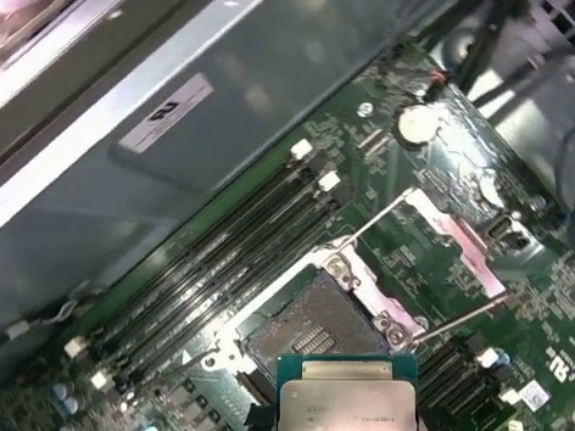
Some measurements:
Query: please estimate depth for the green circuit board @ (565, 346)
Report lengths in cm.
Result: 23.6
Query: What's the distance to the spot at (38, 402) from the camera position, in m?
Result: 0.258
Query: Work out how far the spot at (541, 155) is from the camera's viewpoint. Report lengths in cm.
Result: 25.5
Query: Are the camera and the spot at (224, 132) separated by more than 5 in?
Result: yes
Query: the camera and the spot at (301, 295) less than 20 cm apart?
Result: no
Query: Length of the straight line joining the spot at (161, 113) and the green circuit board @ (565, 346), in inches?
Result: 8.9
